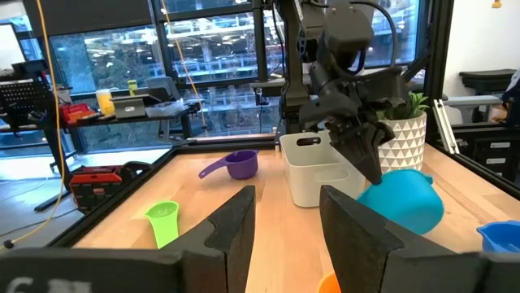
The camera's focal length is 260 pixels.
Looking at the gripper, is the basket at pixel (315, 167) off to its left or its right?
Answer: right
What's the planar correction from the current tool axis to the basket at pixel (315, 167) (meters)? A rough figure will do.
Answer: right 0.07 m; down 0.12 m
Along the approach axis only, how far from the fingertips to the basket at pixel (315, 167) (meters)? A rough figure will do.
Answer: 0.29 m
